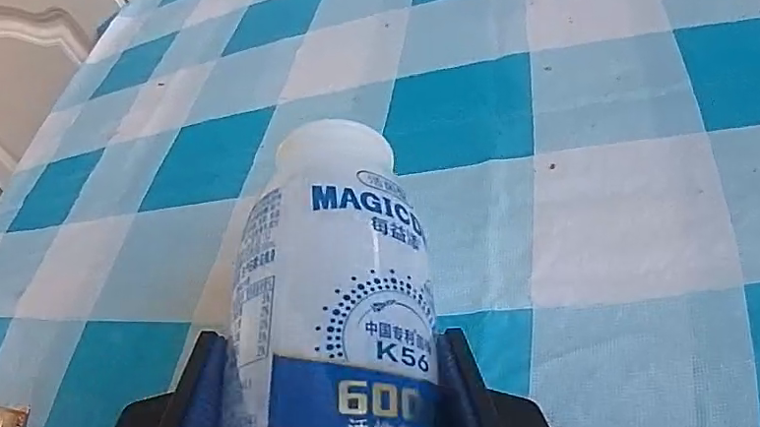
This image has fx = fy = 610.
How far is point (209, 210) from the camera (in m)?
0.24
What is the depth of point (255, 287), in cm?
11.4
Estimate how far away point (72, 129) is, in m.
0.36
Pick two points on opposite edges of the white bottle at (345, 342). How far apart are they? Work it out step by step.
Physical size ≈ 3.7 cm
Edges: (232, 342), (433, 342)
Apparent size = 433 - 232 = 201 px
